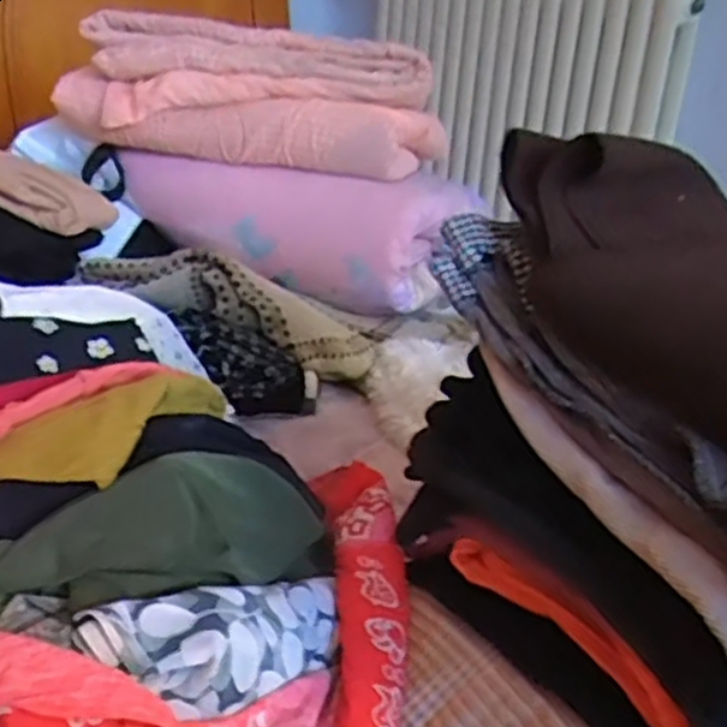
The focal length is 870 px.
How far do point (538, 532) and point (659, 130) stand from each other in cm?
147.3

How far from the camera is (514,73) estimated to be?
2.012 m

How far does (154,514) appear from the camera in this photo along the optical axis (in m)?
0.590

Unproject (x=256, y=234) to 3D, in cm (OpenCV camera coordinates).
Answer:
(-15.9, -19.1, 130.3)

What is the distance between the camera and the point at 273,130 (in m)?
1.253

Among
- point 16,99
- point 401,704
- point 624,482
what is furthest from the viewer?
point 16,99

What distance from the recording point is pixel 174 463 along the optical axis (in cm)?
62.4

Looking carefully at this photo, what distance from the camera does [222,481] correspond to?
2.176ft

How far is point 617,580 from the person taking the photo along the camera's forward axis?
0.491m

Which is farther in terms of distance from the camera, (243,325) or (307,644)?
(243,325)

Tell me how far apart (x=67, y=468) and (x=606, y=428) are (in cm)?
36.0

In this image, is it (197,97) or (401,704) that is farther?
(197,97)

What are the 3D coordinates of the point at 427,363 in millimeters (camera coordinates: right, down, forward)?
(83, 0, 1133)

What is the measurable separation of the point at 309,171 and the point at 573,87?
878 millimetres

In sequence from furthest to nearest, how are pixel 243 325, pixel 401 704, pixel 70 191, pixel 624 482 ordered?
1. pixel 70 191
2. pixel 243 325
3. pixel 401 704
4. pixel 624 482

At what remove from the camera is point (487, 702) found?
583 mm

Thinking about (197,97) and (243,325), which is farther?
(197,97)

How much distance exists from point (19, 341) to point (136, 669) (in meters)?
0.307

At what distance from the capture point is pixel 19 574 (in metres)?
0.565

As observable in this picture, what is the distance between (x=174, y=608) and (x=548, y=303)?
0.995 feet

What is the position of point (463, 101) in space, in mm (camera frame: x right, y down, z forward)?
(243, -637, 2126)

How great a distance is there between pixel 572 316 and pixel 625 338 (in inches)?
1.50

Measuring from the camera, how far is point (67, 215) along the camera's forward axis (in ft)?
4.011
